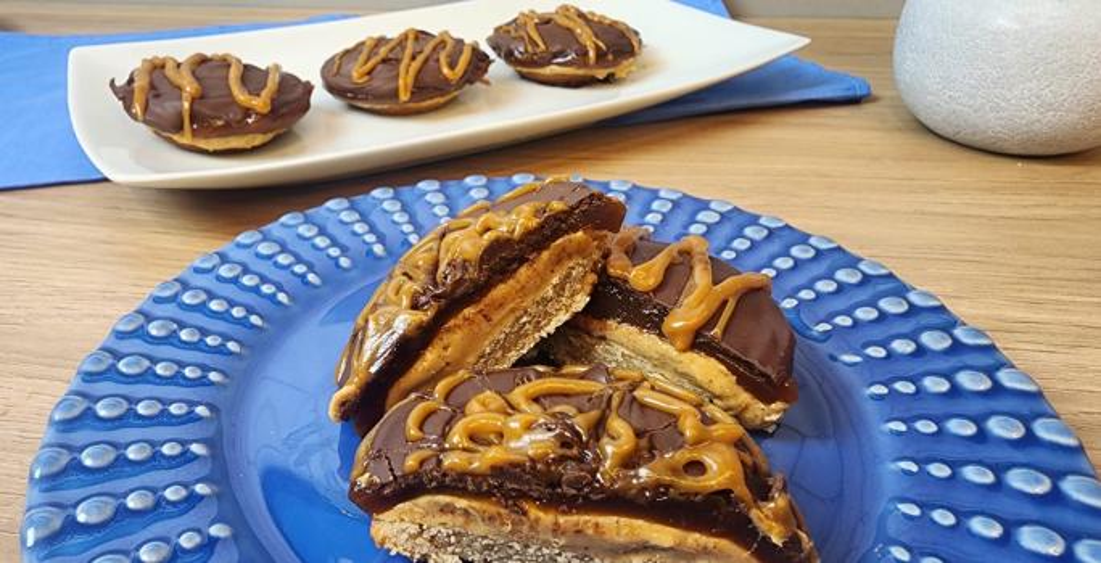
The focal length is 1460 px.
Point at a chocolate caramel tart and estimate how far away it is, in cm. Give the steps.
Pixel: (475, 293)
Edges: (330, 402), (614, 200)
Apparent size = sqrt((614 - 330)**2 + (402 - 200)**2) = 349 px
Actual size ~ 6.2 cm
Distance from the camera = focal length * actual size / apparent size = 1460 * 6.2 / 349 = 25.9 cm
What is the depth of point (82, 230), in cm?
32.2
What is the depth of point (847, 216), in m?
0.33
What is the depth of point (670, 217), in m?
0.30
